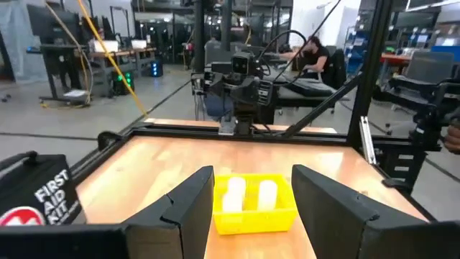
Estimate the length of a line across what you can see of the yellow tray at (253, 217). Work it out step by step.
Real span: about 11.4 cm
Edges: (253, 173), (255, 232)
Span in the image = sqrt((255 - 253)^2 + (232 - 173)^2) = 59 px
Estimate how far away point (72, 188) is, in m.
0.365
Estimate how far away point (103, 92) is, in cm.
439.9
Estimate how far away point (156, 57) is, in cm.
552.8
